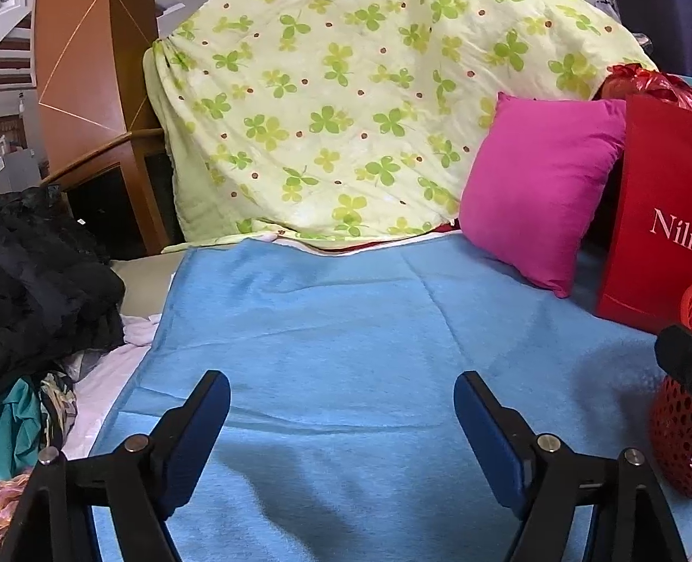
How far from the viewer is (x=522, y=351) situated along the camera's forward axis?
1.258ft

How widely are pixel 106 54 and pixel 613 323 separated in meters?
1.361

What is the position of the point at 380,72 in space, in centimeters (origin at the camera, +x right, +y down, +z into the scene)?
(11.0, -64.6, 88.2)

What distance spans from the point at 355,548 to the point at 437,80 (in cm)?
100.7

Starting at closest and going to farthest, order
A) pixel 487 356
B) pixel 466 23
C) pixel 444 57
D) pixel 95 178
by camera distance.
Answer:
pixel 487 356
pixel 466 23
pixel 444 57
pixel 95 178

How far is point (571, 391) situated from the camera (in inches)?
12.14

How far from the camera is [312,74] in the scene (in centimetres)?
88.2

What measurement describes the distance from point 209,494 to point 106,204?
95.2 cm

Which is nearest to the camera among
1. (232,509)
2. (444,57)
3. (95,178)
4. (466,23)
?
(232,509)

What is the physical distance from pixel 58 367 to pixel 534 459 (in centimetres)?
75.2

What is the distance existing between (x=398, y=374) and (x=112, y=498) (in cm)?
37.7

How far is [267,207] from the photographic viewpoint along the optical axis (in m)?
0.897

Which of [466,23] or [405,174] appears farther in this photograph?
[405,174]

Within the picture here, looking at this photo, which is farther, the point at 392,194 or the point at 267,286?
the point at 392,194

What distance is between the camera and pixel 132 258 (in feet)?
3.006

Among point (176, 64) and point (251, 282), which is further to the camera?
point (176, 64)

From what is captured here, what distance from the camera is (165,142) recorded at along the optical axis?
946 millimetres

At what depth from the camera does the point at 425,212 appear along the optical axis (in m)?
0.904

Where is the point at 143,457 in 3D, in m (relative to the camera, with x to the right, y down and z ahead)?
(-0.051, 0.044, 0.063)

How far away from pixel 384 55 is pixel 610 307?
0.920 m

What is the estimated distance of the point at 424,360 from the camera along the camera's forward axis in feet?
1.351

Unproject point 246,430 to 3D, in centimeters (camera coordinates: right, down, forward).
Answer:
(-11.8, 17.8, 35.5)

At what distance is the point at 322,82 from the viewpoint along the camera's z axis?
89.4 centimetres
